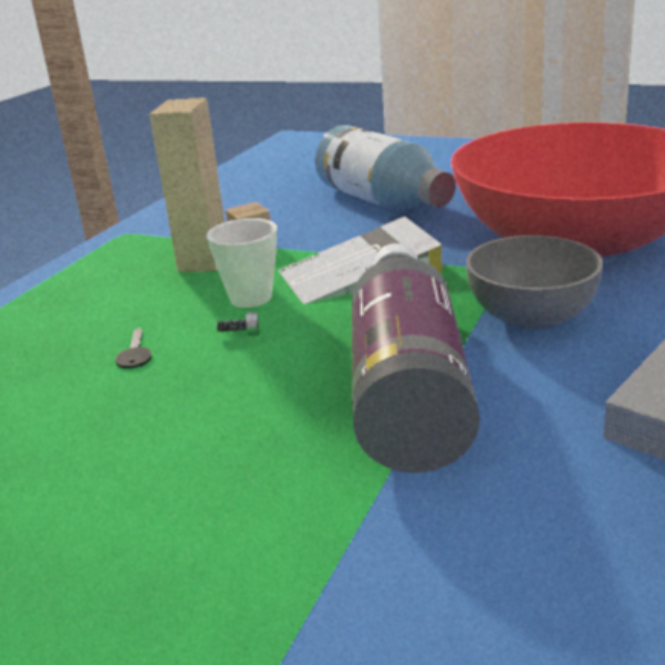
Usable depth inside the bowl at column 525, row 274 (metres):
0.032
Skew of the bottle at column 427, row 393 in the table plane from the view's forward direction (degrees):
3
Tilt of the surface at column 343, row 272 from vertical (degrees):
78
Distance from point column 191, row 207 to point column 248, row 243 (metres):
0.091
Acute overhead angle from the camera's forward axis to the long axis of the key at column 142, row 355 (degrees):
13
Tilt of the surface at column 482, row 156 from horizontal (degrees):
72
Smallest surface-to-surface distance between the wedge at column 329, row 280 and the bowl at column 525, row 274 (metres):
0.053
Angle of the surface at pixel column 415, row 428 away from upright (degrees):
0
